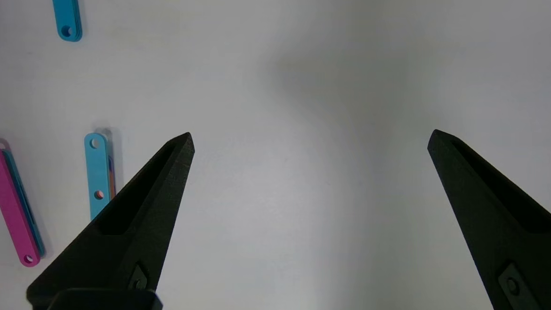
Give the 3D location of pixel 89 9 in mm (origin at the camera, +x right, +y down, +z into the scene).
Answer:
(-169, -132, 283)

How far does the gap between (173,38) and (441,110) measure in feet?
0.815

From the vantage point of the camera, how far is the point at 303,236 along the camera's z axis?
11.57 inches

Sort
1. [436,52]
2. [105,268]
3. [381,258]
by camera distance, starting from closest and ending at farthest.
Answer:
[105,268]
[436,52]
[381,258]

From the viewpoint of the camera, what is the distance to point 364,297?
296mm

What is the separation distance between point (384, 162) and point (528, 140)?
126 millimetres

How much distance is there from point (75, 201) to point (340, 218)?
0.870 feet

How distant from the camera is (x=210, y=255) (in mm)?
307

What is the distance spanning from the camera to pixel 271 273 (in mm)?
303

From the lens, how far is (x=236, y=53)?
0.276 meters

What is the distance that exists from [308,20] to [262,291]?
0.854ft

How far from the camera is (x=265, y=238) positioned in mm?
298

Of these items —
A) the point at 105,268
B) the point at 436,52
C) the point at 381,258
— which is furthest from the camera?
the point at 381,258

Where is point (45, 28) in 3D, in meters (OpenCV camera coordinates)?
(-0.212, -0.116, 0.290)

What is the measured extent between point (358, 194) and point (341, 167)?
0.099ft

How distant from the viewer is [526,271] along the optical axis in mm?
70

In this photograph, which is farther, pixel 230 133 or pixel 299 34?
pixel 230 133

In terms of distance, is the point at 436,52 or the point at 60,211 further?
the point at 60,211

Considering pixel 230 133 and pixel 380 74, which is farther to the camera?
pixel 230 133

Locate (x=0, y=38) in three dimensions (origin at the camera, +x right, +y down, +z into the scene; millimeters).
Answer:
(-256, -109, 296)

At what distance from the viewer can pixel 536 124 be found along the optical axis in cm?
25.7

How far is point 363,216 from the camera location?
0.935 ft

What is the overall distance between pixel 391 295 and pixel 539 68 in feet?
0.797
